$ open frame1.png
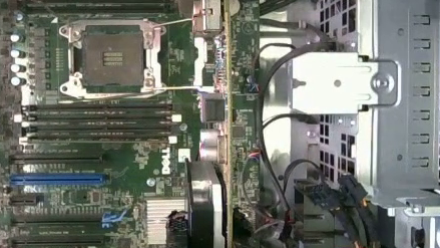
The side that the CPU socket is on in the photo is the left.
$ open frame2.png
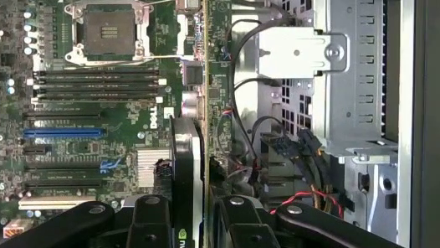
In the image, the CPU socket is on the left.
